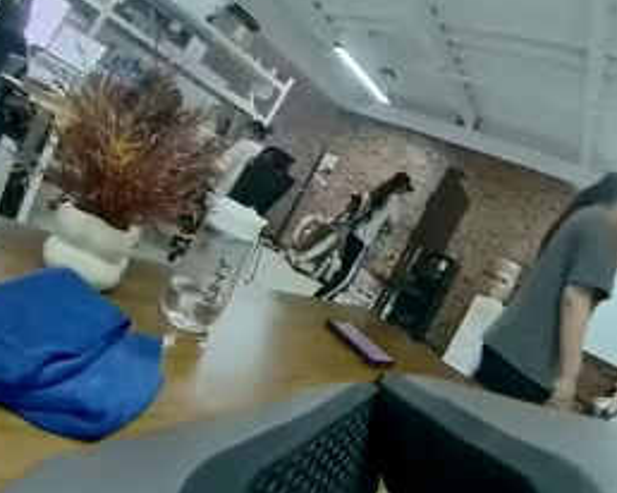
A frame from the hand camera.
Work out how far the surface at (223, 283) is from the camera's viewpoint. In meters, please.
0.426
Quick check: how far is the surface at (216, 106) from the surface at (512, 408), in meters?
3.834
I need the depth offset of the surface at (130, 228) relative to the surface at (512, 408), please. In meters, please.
0.321
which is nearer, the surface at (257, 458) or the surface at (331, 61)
surface at (257, 458)
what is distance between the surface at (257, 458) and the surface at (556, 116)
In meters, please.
4.076
